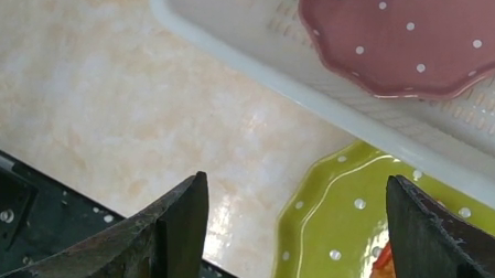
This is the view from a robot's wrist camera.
Operator: Does the distance from the fingertips to the pink dotted plate at (423, 24), in a straight line, come to more than 10 centimeters?
[1] Yes [2] No
Robot: 1
Operator: With the gripper held still, toward which side of the image should the green plate at (333, 218) be moved to come in line with it?
[1] left [2] right
Robot: 1
